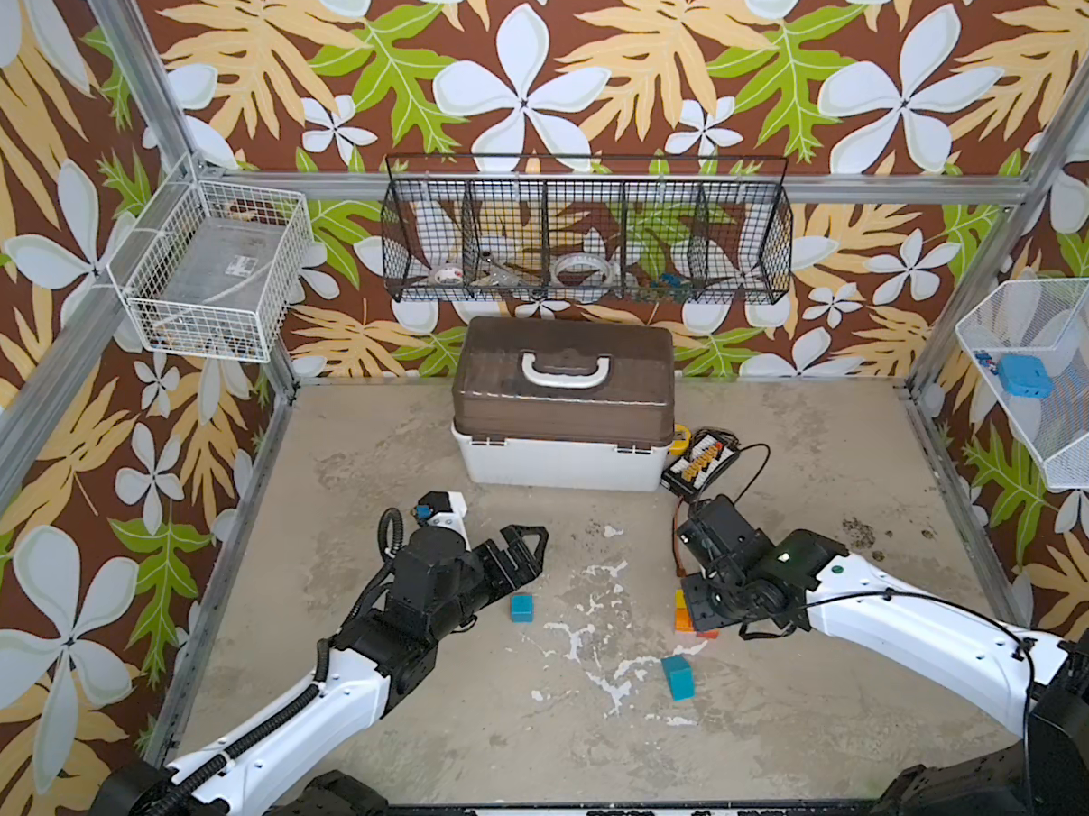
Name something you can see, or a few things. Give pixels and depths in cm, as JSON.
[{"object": "white box with brown lid", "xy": [536, 402], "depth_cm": 90.8}, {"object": "teal rectangular block", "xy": [679, 675], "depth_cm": 88.3}, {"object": "black wire basket", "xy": [470, 226], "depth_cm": 98.0}, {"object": "blue device in basket", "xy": [1022, 375], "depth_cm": 87.4}]
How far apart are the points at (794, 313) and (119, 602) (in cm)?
109.6
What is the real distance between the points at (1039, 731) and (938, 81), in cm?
80.3
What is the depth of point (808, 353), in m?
1.231
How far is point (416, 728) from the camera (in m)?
0.849
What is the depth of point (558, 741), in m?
0.837
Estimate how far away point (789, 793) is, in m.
0.800
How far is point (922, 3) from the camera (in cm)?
78.6
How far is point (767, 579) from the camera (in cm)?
59.8
